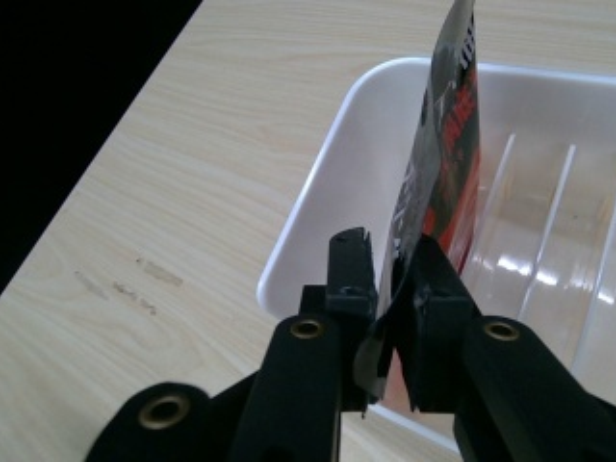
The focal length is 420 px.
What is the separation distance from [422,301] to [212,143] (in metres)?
0.298

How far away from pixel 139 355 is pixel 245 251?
0.102 metres

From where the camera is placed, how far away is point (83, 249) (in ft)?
1.167

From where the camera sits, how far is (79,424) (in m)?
0.292

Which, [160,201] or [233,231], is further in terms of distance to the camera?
[160,201]

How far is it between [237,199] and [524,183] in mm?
192

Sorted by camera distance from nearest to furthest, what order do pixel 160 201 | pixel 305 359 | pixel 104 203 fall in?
1. pixel 305 359
2. pixel 160 201
3. pixel 104 203

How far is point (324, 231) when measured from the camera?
186 mm

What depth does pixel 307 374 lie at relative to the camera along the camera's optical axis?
0.201 ft

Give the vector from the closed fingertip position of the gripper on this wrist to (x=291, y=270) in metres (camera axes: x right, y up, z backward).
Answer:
(-0.024, -0.008, -0.064)

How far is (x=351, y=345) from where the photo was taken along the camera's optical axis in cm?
7.8

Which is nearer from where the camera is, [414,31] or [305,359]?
[305,359]

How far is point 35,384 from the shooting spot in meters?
0.321

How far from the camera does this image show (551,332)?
0.651ft

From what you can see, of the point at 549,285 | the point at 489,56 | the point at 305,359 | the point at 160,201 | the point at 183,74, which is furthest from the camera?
the point at 183,74

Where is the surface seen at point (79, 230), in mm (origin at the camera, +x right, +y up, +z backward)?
(-193, 1, -367)

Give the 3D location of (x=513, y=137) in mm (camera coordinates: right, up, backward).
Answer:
(93, 43, -184)

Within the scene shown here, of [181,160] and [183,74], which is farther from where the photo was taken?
[183,74]

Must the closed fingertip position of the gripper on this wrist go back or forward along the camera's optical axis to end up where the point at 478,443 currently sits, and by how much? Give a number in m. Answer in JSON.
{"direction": "back", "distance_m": 0.048}

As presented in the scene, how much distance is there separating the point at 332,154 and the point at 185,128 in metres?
0.223

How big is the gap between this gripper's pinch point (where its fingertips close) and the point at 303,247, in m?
0.069

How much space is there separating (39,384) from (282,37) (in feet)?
1.087

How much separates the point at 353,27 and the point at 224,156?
0.145 metres

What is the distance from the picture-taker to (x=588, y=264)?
0.663 feet

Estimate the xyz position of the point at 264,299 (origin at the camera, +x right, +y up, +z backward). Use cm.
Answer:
(-1.7, -2.8, -17.0)

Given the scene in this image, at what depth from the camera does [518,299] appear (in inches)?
8.26

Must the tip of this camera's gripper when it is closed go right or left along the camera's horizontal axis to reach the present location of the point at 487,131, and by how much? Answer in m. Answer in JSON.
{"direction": "right", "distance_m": 0.068}
